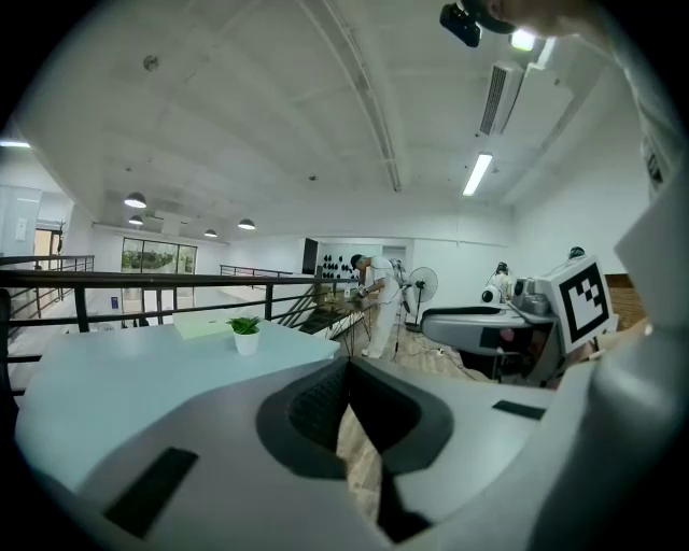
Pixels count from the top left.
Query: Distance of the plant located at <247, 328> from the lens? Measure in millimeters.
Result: About 553 millimeters
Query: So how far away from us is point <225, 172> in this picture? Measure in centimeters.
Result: About 323.5 centimeters
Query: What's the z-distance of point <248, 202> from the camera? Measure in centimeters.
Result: About 490.6 centimeters
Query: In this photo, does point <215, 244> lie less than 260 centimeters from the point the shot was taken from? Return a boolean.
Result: False
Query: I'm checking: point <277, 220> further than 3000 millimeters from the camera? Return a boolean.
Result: True
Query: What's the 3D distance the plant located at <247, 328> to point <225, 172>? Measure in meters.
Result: About 4.778 meters
